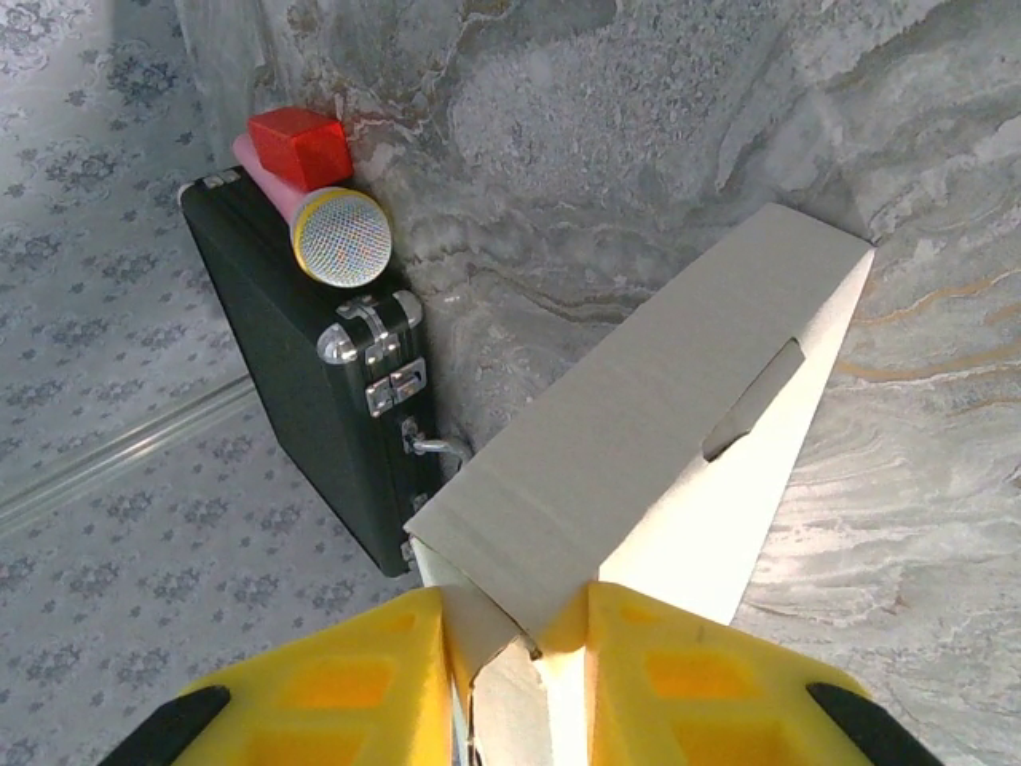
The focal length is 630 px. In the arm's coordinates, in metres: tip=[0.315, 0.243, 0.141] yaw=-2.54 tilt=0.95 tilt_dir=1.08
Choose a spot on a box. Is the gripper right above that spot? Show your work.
Box: at (672, 417)
Where the gripper would land: (612, 542)
Offset right in the picture ≈ -0.010 m, after correcting for the viewing angle (in raw pixels, the point is right of the landing spot)
Offset up in the picture ≈ 0.005 m
Picture right, in the arm's axes = (cos(yaw), sin(yaw)) = (cos(-2.54), sin(-2.54)) = (-0.824, -0.566)
Picture up, in the arm's axes = (-sin(yaw), cos(yaw)) = (0.566, -0.824)
Move = offset right × picture right + offset up × picture up = -0.010 × (-0.824, -0.566) + 0.005 × (0.566, -0.824) = (0.011, 0.002) m
Target = tip + move = (0.315, 0.243) + (0.011, 0.002) = (0.326, 0.245) m
Length of the move = √(0.011² + 0.002²) = 0.011 m
Lined up (within 0.02 m)? 0.011 < 0.02, so yes
